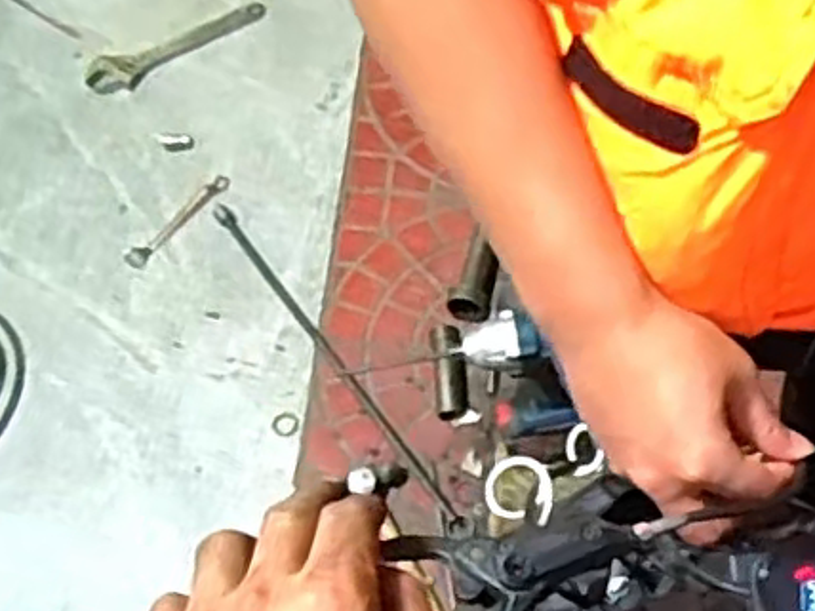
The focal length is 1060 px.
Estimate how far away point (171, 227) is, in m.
1.487
